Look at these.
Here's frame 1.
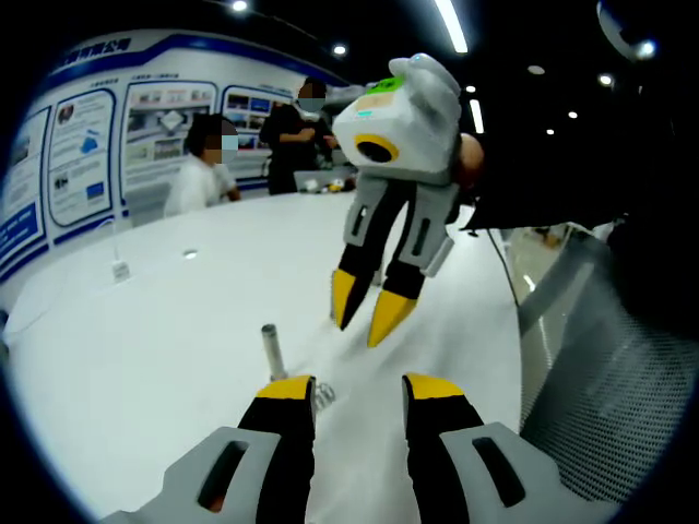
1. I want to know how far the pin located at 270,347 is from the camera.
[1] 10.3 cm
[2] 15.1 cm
[2]
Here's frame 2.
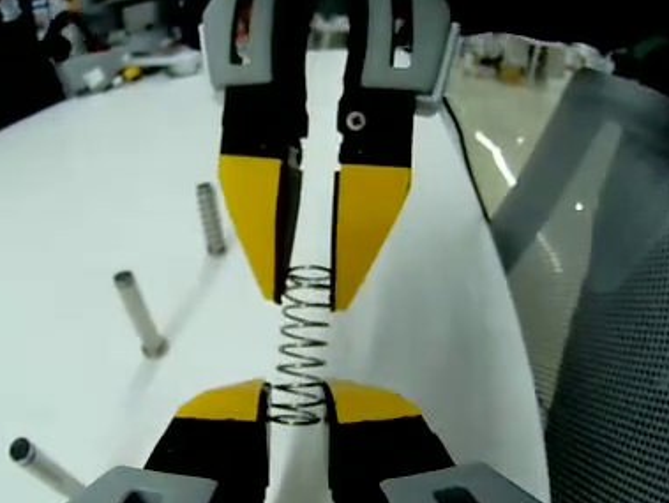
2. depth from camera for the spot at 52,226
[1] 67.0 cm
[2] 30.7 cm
[2]
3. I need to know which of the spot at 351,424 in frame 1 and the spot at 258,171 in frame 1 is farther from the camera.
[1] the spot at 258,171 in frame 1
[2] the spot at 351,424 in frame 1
[1]
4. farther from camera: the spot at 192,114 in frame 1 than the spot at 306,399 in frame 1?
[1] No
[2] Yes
[2]
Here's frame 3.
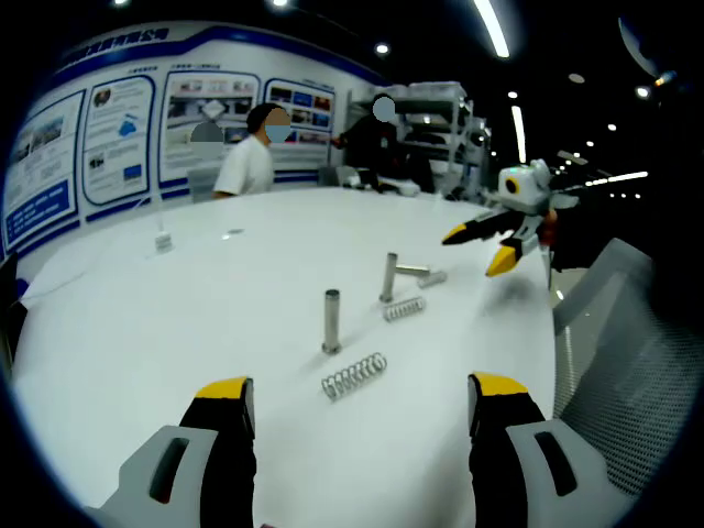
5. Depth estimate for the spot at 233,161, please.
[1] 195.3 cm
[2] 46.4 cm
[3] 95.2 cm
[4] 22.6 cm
[3]
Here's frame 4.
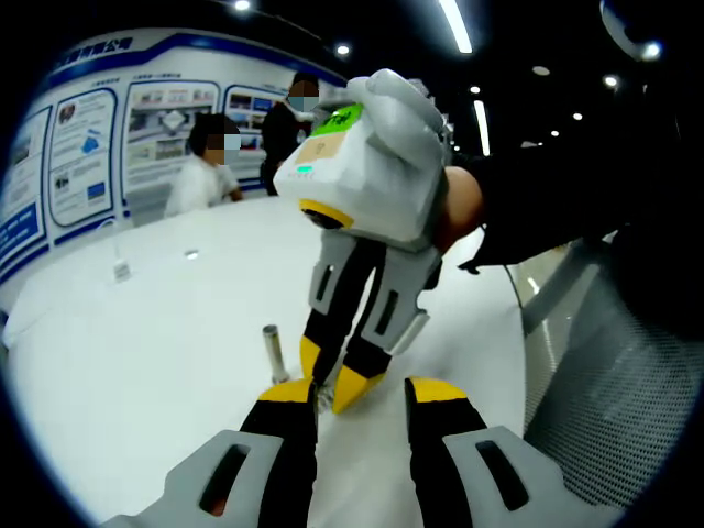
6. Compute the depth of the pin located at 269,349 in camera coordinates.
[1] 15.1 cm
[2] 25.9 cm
[1]
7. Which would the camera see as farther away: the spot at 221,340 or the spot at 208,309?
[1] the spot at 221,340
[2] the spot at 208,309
[2]
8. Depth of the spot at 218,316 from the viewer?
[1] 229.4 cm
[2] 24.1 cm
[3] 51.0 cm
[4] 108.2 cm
[2]
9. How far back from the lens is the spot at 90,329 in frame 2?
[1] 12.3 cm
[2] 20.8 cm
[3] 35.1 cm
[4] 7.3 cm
[2]
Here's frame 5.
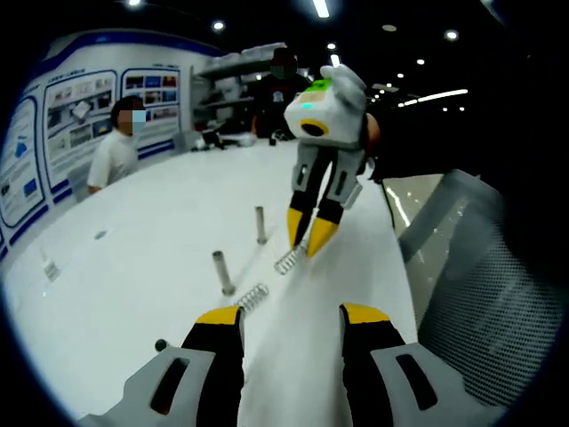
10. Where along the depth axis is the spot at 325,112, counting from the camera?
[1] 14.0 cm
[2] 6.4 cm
[1]
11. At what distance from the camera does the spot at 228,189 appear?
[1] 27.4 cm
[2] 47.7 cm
[2]
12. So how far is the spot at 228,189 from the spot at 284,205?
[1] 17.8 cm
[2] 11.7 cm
[1]
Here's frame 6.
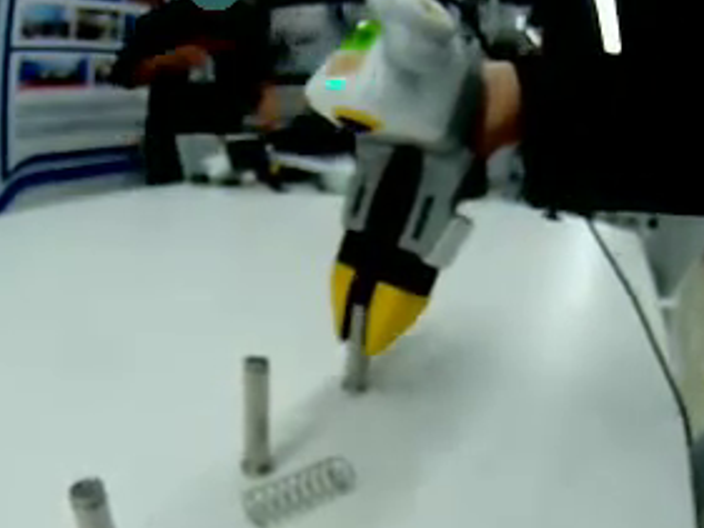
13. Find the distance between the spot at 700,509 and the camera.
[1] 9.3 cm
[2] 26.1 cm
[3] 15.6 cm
[2]
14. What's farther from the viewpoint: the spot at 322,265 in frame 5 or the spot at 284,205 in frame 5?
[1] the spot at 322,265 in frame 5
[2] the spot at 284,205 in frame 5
[2]
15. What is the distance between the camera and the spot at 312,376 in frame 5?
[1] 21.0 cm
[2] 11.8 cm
[2]
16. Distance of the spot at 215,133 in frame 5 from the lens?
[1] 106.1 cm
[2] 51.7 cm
[1]
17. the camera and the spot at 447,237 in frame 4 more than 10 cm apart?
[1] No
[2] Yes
[2]
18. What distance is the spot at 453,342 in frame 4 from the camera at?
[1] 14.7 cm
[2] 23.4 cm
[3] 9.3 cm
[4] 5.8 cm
[2]
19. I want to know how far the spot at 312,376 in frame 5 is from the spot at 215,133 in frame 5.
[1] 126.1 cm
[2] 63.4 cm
[1]
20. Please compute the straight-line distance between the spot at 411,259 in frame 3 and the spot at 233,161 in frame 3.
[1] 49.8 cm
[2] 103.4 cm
[2]
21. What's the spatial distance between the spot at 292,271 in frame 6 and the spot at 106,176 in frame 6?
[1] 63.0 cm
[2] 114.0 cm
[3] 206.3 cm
[3]
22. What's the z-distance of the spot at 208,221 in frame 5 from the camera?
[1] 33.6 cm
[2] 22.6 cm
[1]
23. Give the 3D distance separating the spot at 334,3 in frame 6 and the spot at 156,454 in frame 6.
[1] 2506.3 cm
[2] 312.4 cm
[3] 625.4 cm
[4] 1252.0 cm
[2]
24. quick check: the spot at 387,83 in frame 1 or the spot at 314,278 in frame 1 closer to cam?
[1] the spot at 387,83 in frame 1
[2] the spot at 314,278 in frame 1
[1]
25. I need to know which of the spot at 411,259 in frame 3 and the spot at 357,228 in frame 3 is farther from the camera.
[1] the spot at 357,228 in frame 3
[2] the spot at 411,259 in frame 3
[1]
